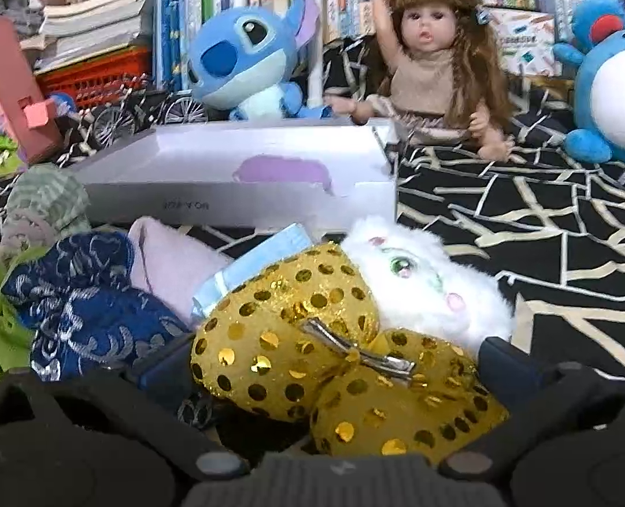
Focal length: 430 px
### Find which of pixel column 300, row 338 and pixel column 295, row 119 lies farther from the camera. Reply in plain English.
Seen from the camera, of pixel column 300, row 338 and pixel column 295, row 119 the further one is pixel column 295, row 119.

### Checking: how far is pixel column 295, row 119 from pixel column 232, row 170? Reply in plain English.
The distance separating pixel column 295, row 119 and pixel column 232, row 170 is roughly 0.110 meters.

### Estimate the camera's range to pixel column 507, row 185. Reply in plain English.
The photo places pixel column 507, row 185 at a depth of 0.357 meters.

